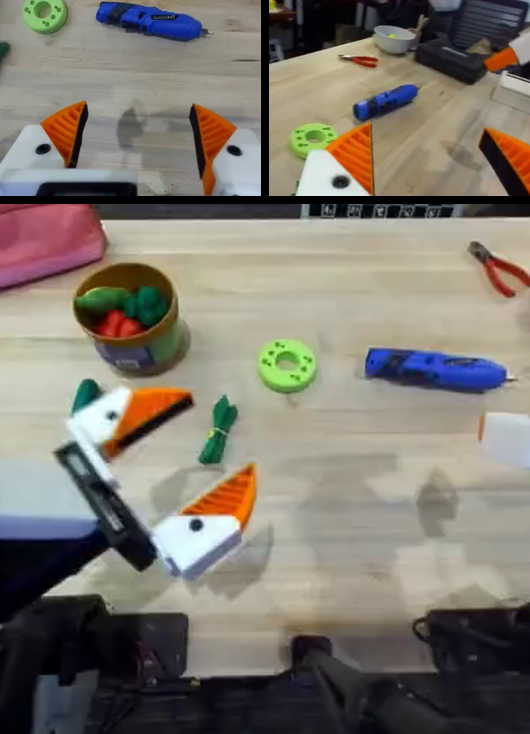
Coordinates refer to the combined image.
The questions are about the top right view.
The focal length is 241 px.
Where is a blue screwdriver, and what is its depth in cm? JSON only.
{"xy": [386, 101], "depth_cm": 55.8}
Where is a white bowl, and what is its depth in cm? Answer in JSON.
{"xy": [393, 38], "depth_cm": 83.6}
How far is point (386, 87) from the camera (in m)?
0.693
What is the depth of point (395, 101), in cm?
57.3
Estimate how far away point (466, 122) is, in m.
0.607
